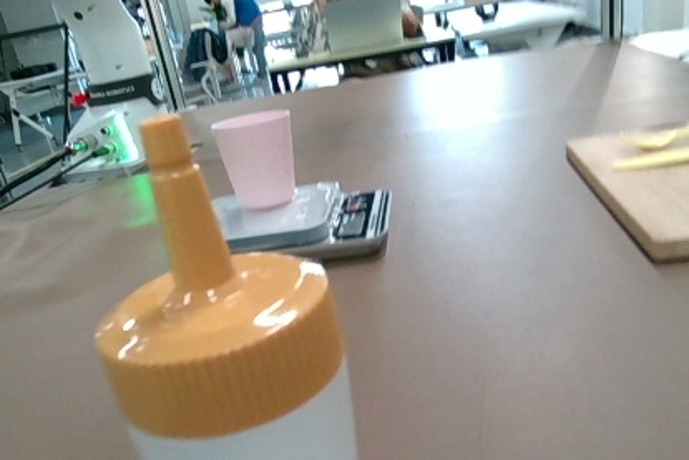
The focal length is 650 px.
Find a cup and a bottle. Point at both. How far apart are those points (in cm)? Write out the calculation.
Cup: pixel (254, 143), depth ~ 59.1 cm
Bottle: pixel (221, 356), depth ~ 11.9 cm
Difference in the image plane ~ 16.8 cm
Depth difference = 59.1 - 11.9 = 47.2 cm
Straight-line distance = sqrt(difference in the image plane**2 + depth difference**2) = sqrt(16.8**2 + 47.2**2) = 50.1 cm
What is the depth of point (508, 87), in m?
1.25
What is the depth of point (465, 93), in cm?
128.1
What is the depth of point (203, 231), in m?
0.14
